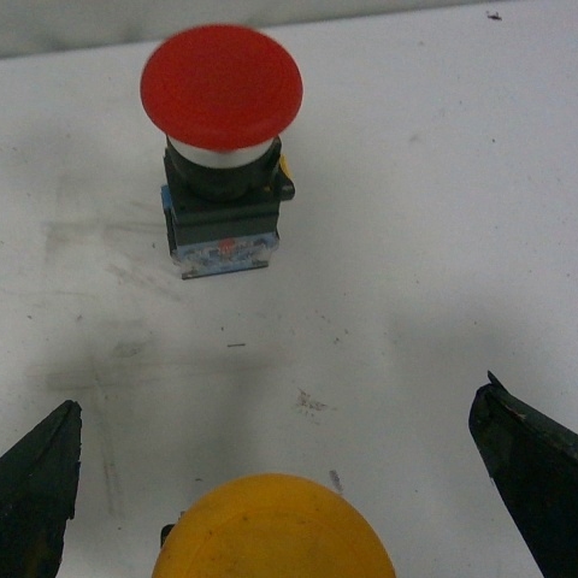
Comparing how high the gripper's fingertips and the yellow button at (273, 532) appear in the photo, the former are higher.
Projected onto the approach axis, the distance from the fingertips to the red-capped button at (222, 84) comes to 45 millimeters.
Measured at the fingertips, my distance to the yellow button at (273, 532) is 31 millimeters.
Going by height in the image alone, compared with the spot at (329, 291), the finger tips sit lower.
